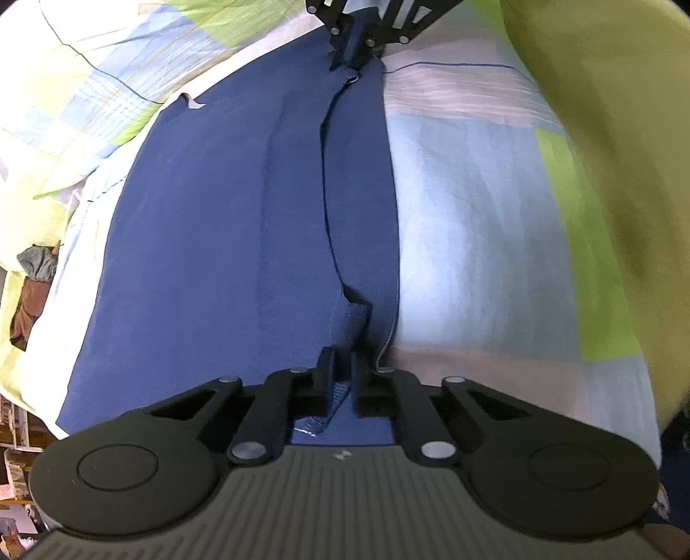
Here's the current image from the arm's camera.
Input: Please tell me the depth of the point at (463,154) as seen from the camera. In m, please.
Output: Around 0.165 meters.
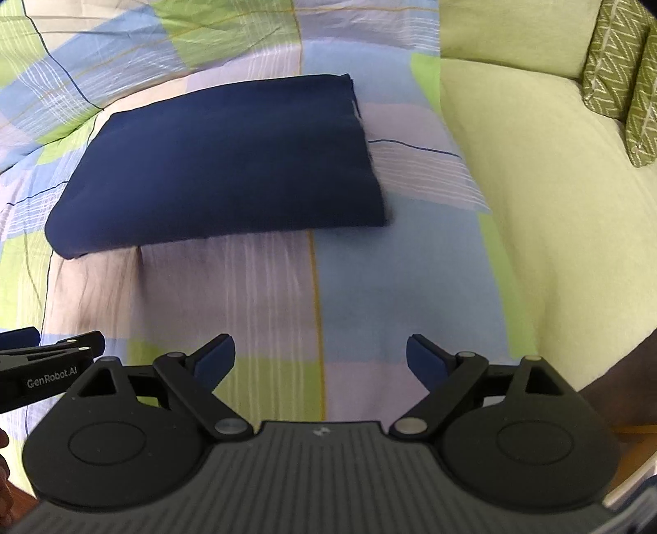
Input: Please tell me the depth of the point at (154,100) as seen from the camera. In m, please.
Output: Around 0.349 meters.
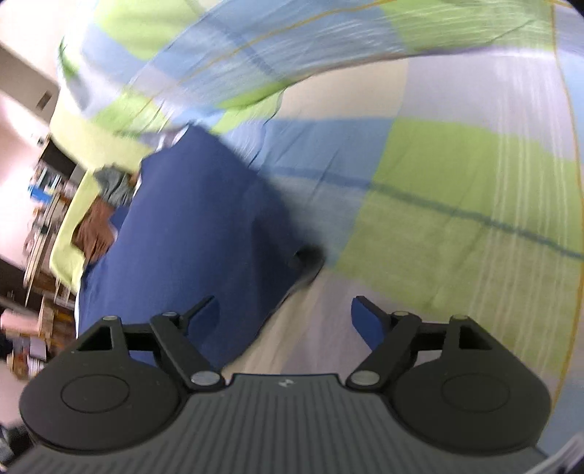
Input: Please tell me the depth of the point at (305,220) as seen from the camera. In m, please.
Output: Around 0.191 meters.
